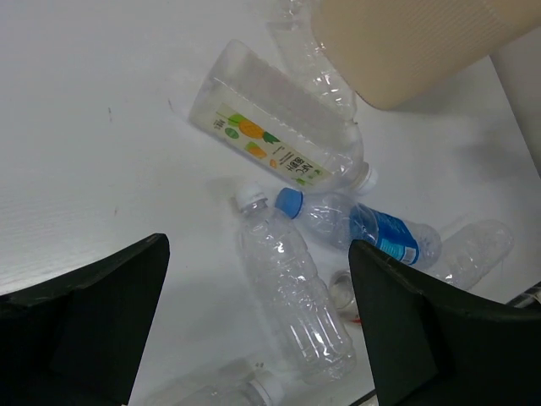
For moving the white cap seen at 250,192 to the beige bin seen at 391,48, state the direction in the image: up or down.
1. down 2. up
2
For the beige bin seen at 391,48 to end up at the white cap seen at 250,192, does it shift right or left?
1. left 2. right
1
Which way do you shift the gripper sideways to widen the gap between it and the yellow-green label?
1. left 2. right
2
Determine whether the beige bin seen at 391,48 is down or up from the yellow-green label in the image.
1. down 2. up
2
